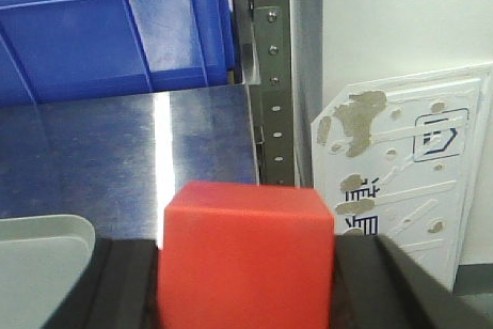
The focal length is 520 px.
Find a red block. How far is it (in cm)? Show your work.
Location: (248, 292)
Opposite edges: (156, 278), (331, 288)
Apparent span = sqrt((331 - 156)^2 + (288 - 278)^2) = 175 px
Real span ≈ 3.2 cm
Depth = focal length * real span / apparent span = 520 * 3.2 / 175 = 9.5 cm
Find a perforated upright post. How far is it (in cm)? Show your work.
Location: (269, 31)
Opposite edges: (254, 38), (290, 37)
Apparent span = sqrt((290 - 254)^2 + (38 - 37)^2) = 36 px
Real span ≈ 5.0 cm
Depth = focal length * real span / apparent span = 520 * 5.0 / 36 = 72.2 cm
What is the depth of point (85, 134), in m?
0.523
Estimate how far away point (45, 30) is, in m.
0.533
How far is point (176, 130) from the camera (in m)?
0.523
